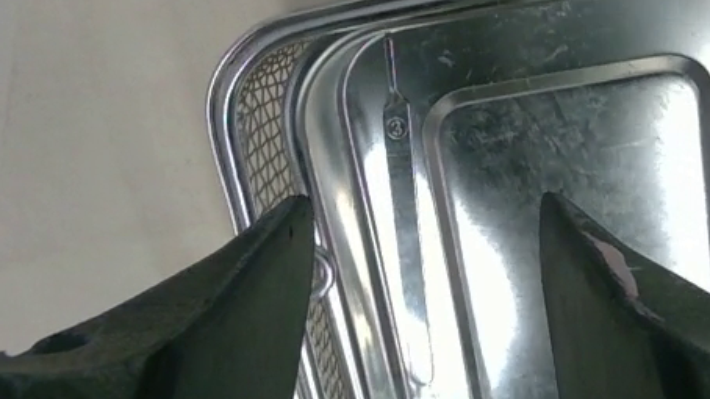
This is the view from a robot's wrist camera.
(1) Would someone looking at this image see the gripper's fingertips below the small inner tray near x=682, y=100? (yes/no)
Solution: Yes.
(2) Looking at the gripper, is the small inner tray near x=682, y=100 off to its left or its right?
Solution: Right.
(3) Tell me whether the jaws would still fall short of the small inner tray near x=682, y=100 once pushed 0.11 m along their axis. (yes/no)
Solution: No.
